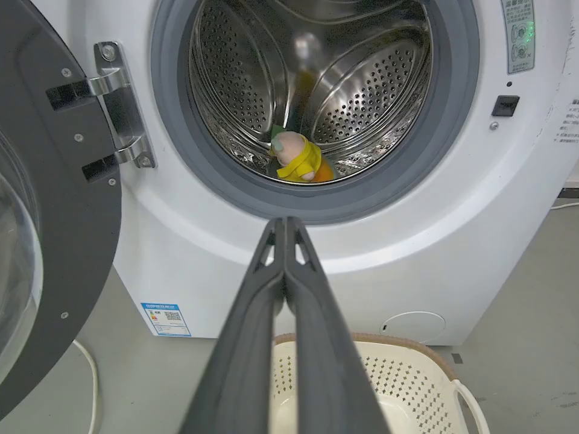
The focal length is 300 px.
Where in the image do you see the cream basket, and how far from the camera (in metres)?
[409, 379], 0.472 metres

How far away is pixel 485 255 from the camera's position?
1.341ft

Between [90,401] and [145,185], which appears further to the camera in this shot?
[90,401]

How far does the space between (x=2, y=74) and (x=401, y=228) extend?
444 millimetres

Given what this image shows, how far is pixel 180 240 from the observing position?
42.6 centimetres

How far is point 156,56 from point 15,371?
349mm

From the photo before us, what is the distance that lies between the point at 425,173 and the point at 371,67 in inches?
15.35

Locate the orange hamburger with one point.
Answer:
(323,174)

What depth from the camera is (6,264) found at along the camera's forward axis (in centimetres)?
25.1

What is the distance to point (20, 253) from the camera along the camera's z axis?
0.775ft

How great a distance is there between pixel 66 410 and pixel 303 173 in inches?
24.06

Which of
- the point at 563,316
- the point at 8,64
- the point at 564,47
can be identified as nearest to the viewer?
the point at 8,64

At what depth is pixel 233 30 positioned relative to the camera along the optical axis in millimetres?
597

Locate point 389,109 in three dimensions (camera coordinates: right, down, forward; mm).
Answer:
(232, -253, 682)

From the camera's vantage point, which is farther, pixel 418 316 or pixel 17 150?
pixel 418 316

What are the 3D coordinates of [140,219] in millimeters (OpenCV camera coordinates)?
(-206, 4, 405)

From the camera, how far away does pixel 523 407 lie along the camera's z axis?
50.2 centimetres

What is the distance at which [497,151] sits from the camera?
332 millimetres

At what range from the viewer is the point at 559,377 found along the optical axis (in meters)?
0.537
